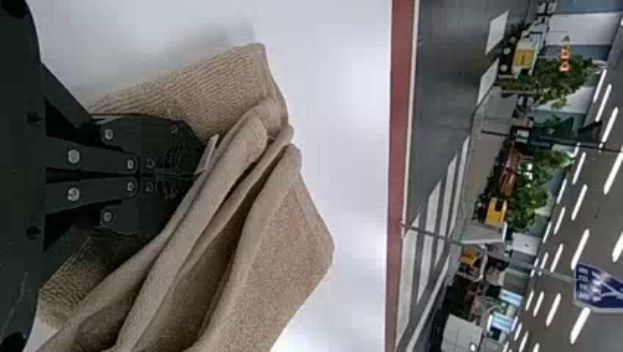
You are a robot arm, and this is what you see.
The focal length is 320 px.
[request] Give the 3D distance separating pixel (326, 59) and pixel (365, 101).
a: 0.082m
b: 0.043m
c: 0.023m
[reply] a
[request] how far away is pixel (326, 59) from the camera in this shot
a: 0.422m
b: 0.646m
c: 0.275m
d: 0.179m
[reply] c
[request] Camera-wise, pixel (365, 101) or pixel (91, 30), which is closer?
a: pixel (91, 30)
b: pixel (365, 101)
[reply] a
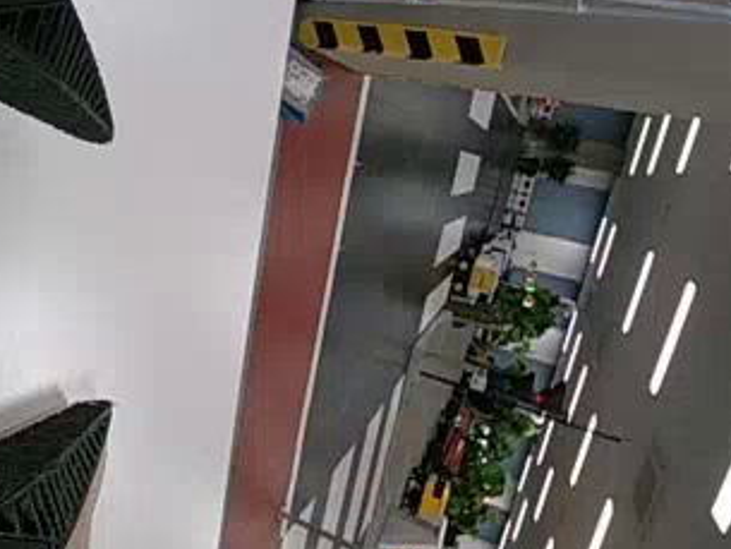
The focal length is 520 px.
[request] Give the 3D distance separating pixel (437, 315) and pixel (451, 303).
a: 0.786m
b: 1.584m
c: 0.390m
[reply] a
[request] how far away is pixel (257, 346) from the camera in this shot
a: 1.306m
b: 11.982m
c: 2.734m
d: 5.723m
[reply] c
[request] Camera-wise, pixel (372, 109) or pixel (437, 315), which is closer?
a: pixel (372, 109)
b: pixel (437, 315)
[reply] a
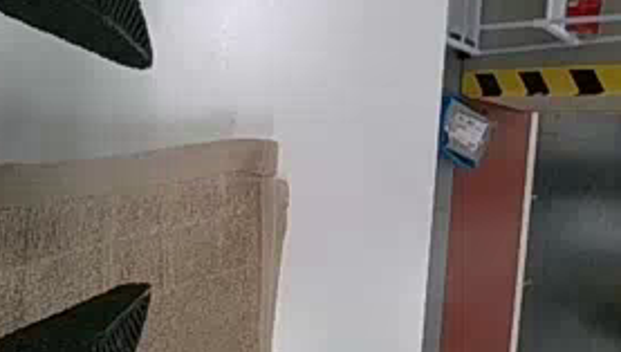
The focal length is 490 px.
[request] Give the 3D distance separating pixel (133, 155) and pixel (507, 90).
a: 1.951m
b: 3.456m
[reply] a
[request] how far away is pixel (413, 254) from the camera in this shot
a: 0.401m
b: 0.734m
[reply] a
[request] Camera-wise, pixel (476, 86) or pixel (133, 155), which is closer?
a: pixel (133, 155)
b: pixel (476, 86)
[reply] a
